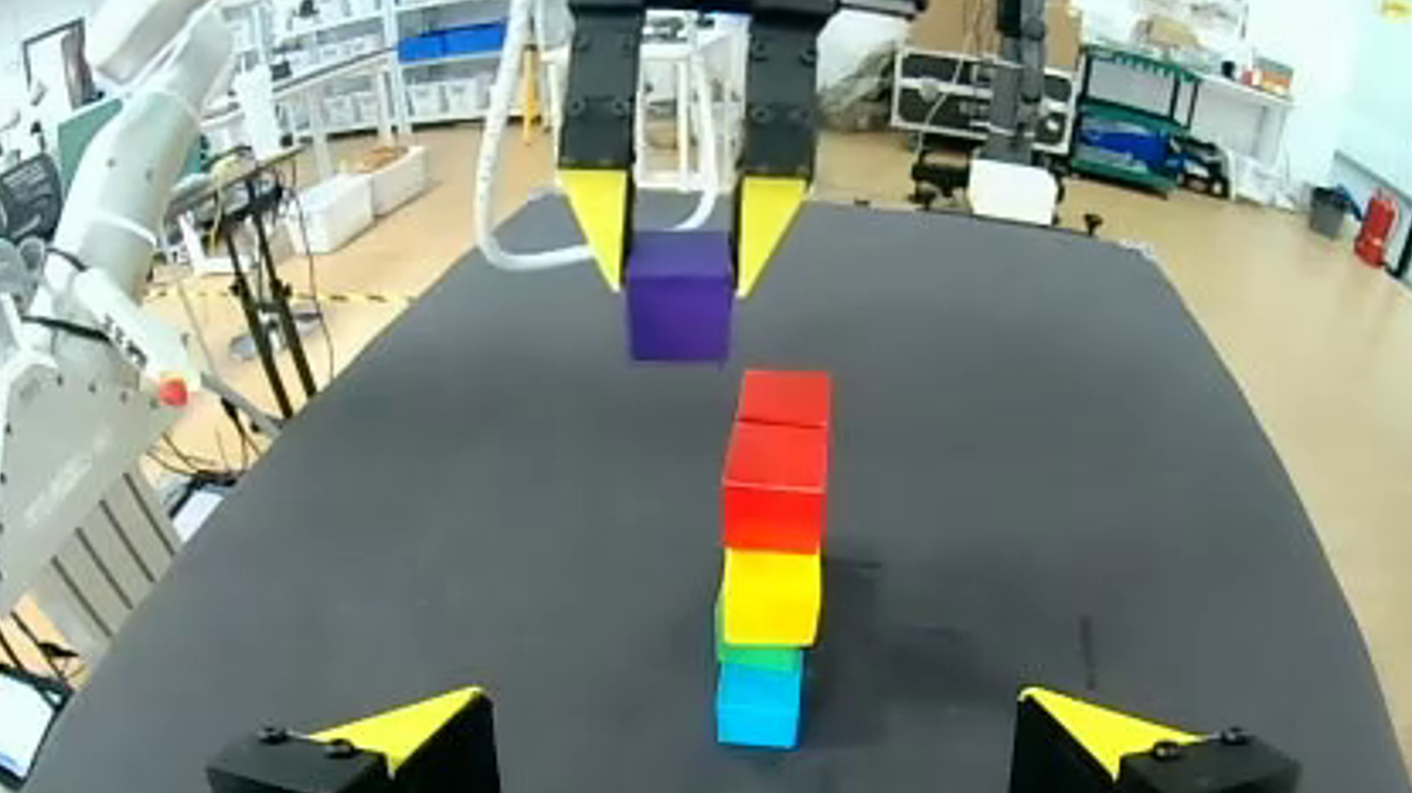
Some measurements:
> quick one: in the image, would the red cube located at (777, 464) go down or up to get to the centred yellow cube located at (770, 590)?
Down.
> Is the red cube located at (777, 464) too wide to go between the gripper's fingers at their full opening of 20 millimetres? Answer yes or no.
Yes.
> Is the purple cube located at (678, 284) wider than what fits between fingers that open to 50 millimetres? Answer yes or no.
No.
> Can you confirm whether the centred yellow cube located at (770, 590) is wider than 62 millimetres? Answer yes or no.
No.
